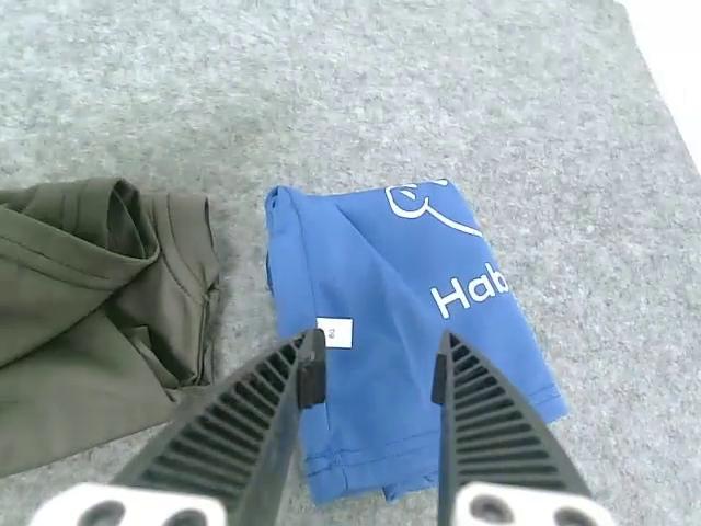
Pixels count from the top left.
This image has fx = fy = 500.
the blue shirt @ [405, 328] to pixel [150, 240] dist (inches): 5
pixel [368, 397] depth value (inches): 9
range offset the blue shirt @ [405, 328] behind pixel [569, 473] (inches): 7
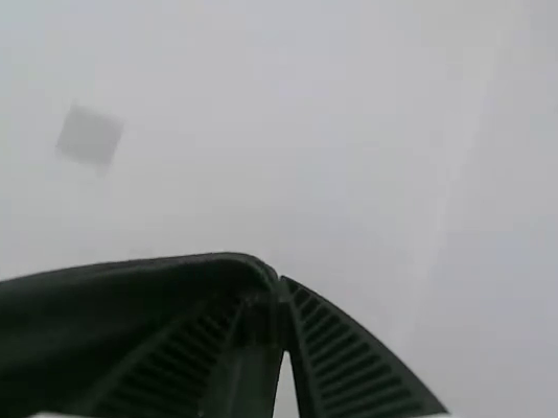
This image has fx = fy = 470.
pixel [447, 120] to pixel [103, 185] dist (inches): 17
pixel [447, 120] depth value (inches): 24
